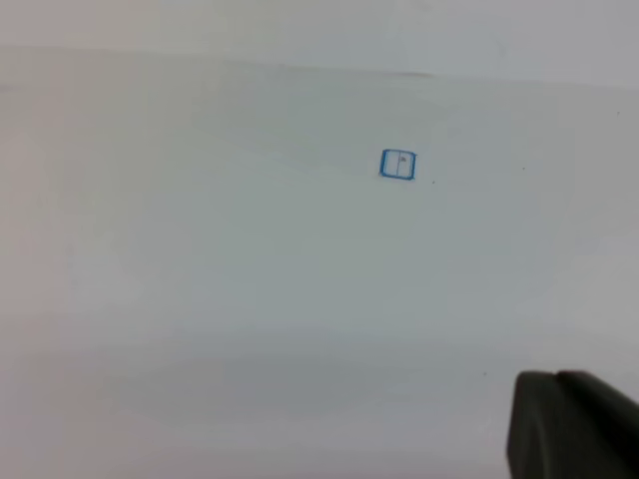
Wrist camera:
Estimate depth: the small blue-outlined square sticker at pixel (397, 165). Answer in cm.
48.3

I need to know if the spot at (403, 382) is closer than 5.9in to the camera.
no

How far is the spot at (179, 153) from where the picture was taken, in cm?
45.6

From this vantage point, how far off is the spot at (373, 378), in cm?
32.4

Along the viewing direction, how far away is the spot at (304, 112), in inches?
20.7

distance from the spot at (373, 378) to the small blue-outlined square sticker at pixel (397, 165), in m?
0.214

